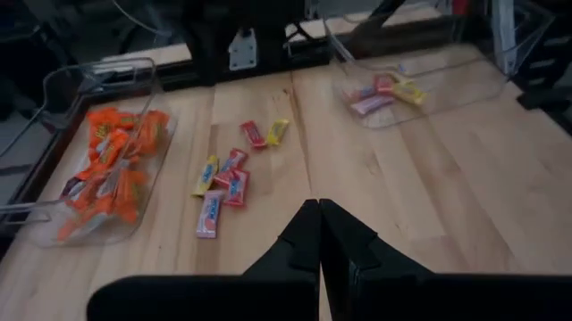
Input: Using depth, how far is the spot at pixel (257, 248) from the spot at pixel (103, 28) in metres? Roughly is fine.
Output: 3.25 m
Input: distance from camera to the spot at pixel (103, 28) in metres? Roughly is fine.
Output: 2.71 m
Input: How far is it from the spot at pixel (328, 184) over to the spot at pixel (442, 240) in metres? Roughly is fine.
Output: 0.14 m
Input: Looking at this photo, what's the depth of the spot at pixel (328, 184) in metres? Roughly is fine.
Output: 0.36 m
